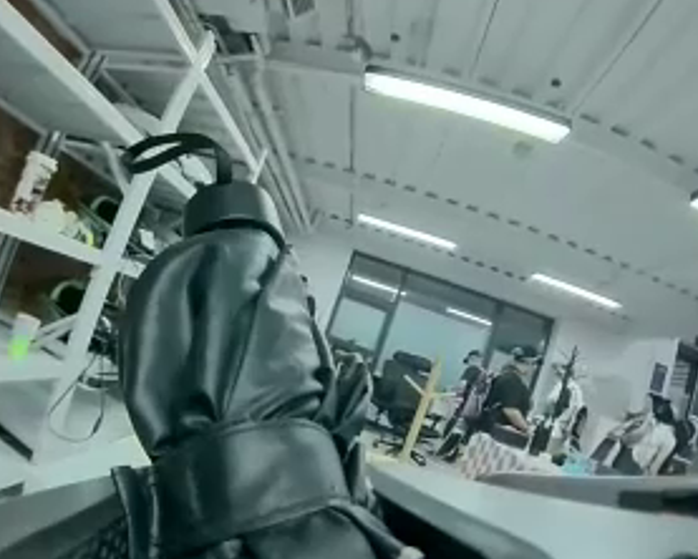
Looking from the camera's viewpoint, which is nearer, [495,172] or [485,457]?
[485,457]

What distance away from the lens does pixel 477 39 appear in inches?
81.99

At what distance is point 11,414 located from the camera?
120.9cm

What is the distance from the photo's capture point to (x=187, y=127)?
191.9cm

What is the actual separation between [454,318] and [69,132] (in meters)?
5.308

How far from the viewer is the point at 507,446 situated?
7.031 ft

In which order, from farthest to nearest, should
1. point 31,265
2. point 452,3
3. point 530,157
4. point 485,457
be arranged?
point 530,157
point 485,457
point 452,3
point 31,265

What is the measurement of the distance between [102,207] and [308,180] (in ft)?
10.805

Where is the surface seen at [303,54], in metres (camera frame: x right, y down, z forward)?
(-0.260, -1.587, 2.448)

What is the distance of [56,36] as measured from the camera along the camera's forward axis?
113.5cm

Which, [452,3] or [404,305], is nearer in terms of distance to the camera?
[452,3]

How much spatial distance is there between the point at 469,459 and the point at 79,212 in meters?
2.695

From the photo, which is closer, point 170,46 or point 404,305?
point 170,46

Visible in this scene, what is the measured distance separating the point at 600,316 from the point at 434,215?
3.261 metres

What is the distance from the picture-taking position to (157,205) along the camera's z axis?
7.119 ft

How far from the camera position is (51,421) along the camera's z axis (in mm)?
1038

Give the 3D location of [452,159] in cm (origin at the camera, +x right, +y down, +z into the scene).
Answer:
(97.6, -109.6, 351.2)

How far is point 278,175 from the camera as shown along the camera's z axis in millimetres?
4078

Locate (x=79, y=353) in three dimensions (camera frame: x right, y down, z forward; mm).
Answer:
(-948, 274, 1122)

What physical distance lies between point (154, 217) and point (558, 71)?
8.836 feet

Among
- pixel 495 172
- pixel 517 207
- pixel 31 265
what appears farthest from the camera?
pixel 517 207

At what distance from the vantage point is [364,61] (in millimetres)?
1957

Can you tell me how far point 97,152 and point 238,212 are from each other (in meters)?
1.761
